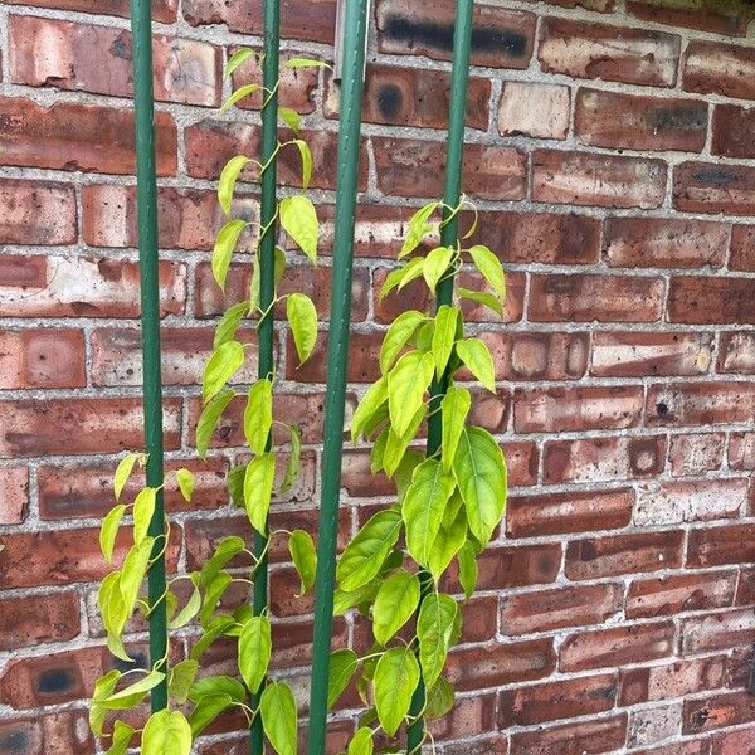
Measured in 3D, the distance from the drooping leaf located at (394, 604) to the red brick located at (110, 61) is 59cm.
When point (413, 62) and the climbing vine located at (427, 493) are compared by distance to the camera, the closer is the climbing vine located at (427, 493).
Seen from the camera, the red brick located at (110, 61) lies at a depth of 115cm.
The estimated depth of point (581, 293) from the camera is 136cm.
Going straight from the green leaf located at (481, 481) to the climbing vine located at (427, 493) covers 5cm.
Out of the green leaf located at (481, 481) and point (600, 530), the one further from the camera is point (600, 530).
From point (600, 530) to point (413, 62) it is 60cm.
